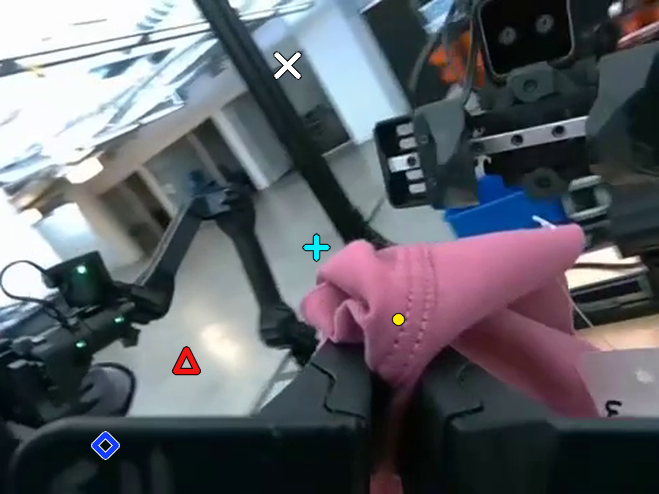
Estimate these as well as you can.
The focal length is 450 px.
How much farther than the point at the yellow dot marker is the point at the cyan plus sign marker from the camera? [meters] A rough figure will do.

Around 4.3 m deeper.

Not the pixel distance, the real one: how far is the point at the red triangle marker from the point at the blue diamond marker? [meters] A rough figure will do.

4.2 m

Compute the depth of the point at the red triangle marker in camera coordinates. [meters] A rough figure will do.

Estimated at 3.9 m.

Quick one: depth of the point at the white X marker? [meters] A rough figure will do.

Roughly 5.4 m from the viewpoint.

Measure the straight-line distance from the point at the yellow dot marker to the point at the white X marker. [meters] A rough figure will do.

That's roughly 5.7 m.

